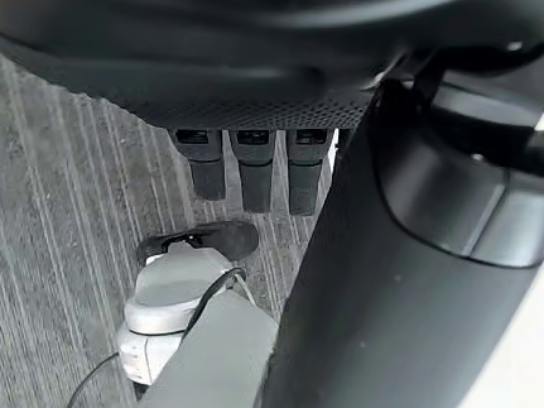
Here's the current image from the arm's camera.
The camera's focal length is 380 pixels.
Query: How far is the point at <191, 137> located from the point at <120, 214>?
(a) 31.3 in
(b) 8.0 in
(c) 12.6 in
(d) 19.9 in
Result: (d)
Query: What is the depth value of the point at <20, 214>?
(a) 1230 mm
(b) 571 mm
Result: (b)
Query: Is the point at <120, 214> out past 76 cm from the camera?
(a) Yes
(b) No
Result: (b)
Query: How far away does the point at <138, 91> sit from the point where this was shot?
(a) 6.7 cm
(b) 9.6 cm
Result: (a)
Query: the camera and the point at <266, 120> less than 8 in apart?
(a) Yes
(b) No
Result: (a)
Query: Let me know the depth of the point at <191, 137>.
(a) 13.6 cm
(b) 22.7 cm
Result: (a)
